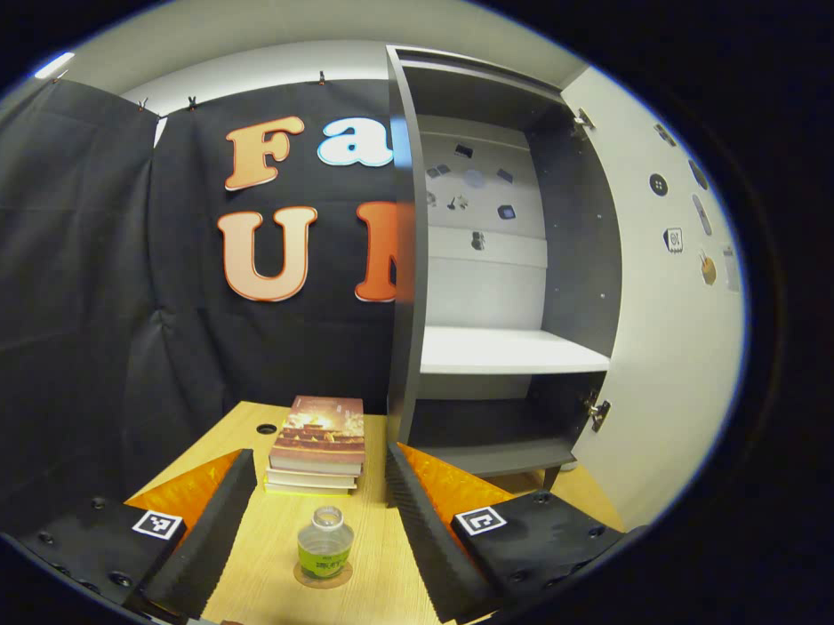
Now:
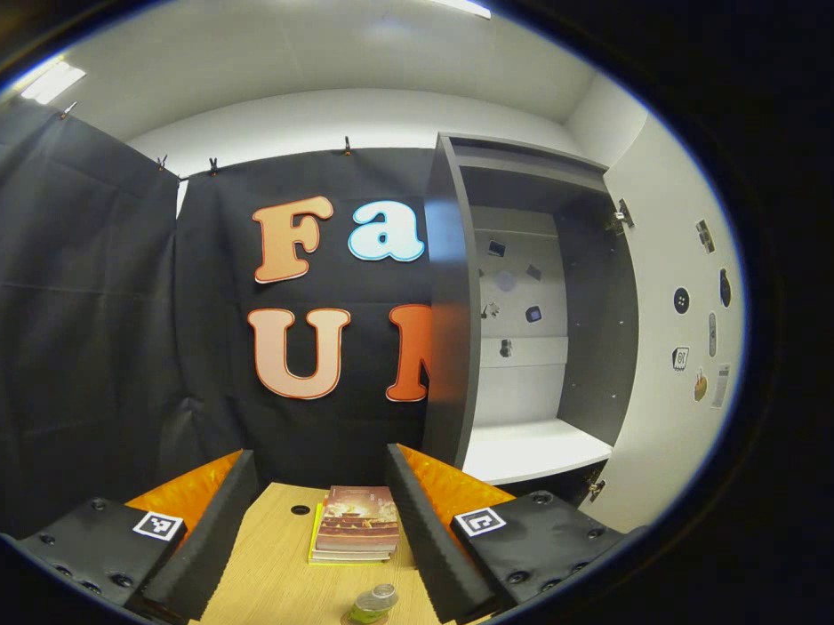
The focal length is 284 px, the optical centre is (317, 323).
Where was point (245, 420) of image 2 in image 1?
[215, 330]
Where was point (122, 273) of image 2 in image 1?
[97, 192]
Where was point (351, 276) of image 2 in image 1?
[320, 179]
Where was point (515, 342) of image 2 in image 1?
[488, 236]
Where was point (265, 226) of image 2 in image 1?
[237, 143]
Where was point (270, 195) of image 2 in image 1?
[245, 120]
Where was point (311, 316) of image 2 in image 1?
[278, 215]
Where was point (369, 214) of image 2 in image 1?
[339, 128]
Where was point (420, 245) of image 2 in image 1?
[388, 153]
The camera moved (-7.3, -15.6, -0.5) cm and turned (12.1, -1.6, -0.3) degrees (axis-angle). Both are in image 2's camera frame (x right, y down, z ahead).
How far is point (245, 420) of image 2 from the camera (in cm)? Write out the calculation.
Match in image 1: (215, 330)
Lens distortion: too large to triangulate
Estimated depth ≈ 92.7 cm
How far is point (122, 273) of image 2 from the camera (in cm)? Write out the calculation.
Match in image 1: (97, 192)
Lens distortion: too large to triangulate
Estimated depth ≈ 68.8 cm
